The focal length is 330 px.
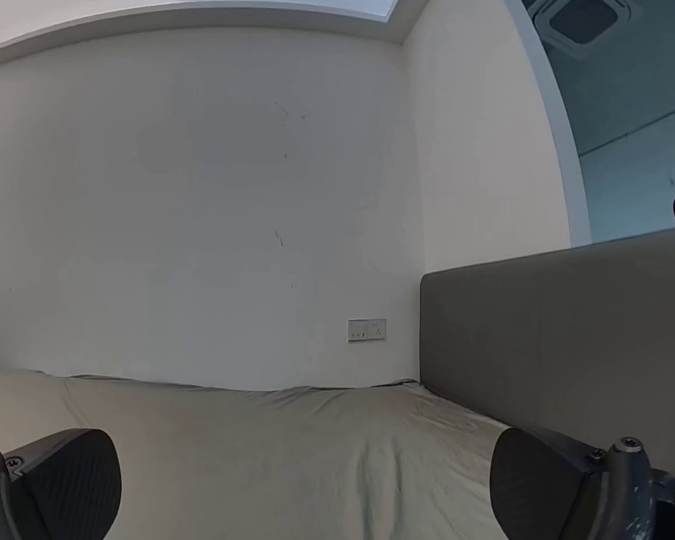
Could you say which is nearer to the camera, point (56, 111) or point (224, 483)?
point (224, 483)

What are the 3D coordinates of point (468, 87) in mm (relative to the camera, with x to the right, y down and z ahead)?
(535, -723, 1127)

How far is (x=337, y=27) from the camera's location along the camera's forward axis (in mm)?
1532

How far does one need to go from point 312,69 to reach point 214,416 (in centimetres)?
165.6

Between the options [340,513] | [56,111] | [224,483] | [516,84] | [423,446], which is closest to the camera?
[340,513]

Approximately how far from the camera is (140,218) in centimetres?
127.0

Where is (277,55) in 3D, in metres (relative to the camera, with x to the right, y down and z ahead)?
(-0.295, -1.137, 1.484)

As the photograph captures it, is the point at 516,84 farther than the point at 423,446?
Yes

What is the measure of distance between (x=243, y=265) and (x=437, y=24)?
1.475 metres

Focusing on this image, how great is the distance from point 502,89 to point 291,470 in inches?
51.12

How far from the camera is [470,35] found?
3.446ft

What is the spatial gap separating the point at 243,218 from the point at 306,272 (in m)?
0.362

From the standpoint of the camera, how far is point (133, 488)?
47.0cm

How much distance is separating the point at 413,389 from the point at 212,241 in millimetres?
1075

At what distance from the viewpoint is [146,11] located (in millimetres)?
1190

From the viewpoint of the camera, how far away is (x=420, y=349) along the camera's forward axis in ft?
4.702

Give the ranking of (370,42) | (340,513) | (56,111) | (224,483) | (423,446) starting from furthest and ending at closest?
(370,42) → (56,111) → (423,446) → (224,483) → (340,513)

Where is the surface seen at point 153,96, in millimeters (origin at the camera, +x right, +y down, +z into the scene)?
(-899, -873, 1319)

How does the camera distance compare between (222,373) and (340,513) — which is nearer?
(340,513)

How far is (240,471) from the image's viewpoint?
0.623m

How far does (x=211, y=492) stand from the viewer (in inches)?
20.55

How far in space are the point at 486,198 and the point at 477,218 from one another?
0.283ft

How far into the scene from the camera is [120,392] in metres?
1.043
